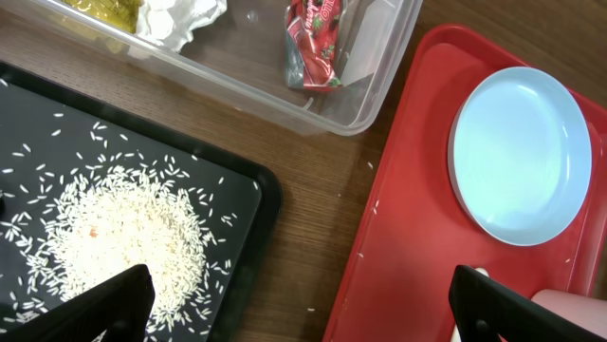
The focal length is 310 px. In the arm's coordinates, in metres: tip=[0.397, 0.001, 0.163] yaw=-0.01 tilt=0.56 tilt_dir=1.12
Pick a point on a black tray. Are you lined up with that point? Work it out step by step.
Black tray: at (39, 98)
Where the gripper would land: (250, 219)
Gap right in the image ≈ -0.154 m
Gap up in the image ≈ 0.090 m
Image right, in the arm's axes = (cos(yaw), sin(yaw)) = (cos(-0.01), sin(-0.01)) = (1.000, -0.010)
Image up, in the arm's axes = (-sin(yaw), cos(yaw)) = (0.010, 1.000)
Move = gap right × image right + gap up × image up = -0.154 × (1.000, -0.010) + 0.090 × (0.010, 1.000) = (-0.153, 0.092) m
New position = tip + move = (0.397, 0.001) + (-0.153, 0.092) = (0.244, 0.093) m
Length of the move = √((-0.153)² + 0.092²) = 0.179 m
Lined up (within 0.02 m)? 0.179 ≥ 0.02, so no
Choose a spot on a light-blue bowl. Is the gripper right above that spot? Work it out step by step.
Light-blue bowl: at (519, 142)
Where the gripper would land: (250, 219)
Gap right in the image ≈ 0.291 m
Gap up in the image ≈ 0.081 m
Image right, in the arm's axes = (cos(yaw), sin(yaw)) = (cos(-0.01), sin(-0.01)) = (1.000, -0.010)
Image up, in the arm's axes = (-sin(yaw), cos(yaw)) = (0.010, 1.000)
Move = gap right × image right + gap up × image up = 0.291 × (1.000, -0.010) + 0.081 × (0.010, 1.000) = (0.292, 0.078) m
New position = tip + move = (0.397, 0.001) + (0.292, 0.078) = (0.689, 0.079) m
Length of the move = √(0.292² + 0.078²) = 0.302 m
Lined up (within 0.02 m)? 0.302 ≥ 0.02, so no
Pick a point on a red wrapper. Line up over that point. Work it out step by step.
Red wrapper: at (313, 14)
Where the gripper would land: (250, 219)
Gap right in the image ≈ 0.043 m
Gap up in the image ≈ 0.168 m
Image right, in the arm's axes = (cos(yaw), sin(yaw)) = (cos(-0.01), sin(-0.01)) = (1.000, -0.010)
Image up, in the arm's axes = (-sin(yaw), cos(yaw)) = (0.010, 1.000)
Move = gap right × image right + gap up × image up = 0.043 × (1.000, -0.010) + 0.168 × (0.010, 1.000) = (0.045, 0.168) m
New position = tip + move = (0.397, 0.001) + (0.045, 0.168) = (0.442, 0.169) m
Length of the move = √(0.045² + 0.168²) = 0.174 m
Lined up to begin with (within 0.02 m)? 0.174 ≥ 0.02, so no
